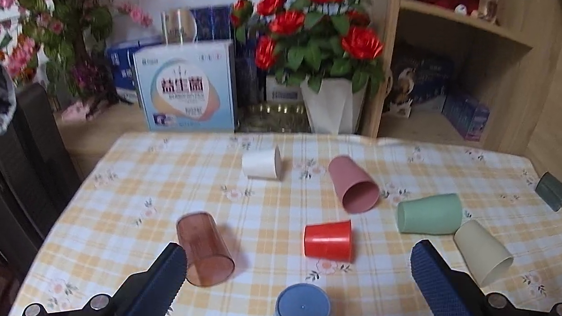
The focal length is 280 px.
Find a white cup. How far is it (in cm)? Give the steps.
Position in the image: (257, 164)
Endpoints: (260, 150), (262, 178)
Apparent size = sqrt((262 - 260)**2 + (178 - 150)**2) = 28 px
Real size ~ 5.4 cm
Distance from the camera = focal length * real size / apparent size = 280 * 5.4 / 28 = 54.0 cm
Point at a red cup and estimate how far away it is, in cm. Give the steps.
Position in the image: (330, 239)
Endpoints: (303, 243), (351, 241)
Apparent size = sqrt((351 - 303)**2 + (243 - 241)**2) = 48 px
Real size ~ 6.8 cm
Distance from the camera = focal length * real size / apparent size = 280 * 6.8 / 48 = 39.7 cm
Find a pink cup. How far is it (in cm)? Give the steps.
Position in the image: (360, 201)
Endpoints: (339, 156), (368, 210)
Apparent size = sqrt((368 - 339)**2 + (210 - 156)**2) = 61 px
Real size ~ 11.7 cm
Distance from the camera = focal length * real size / apparent size = 280 * 11.7 / 61 = 53.7 cm
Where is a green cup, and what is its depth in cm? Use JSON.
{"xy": [433, 215], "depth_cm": 42.1}
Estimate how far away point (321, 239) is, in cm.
38.5
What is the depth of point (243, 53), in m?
0.780
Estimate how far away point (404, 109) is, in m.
0.855
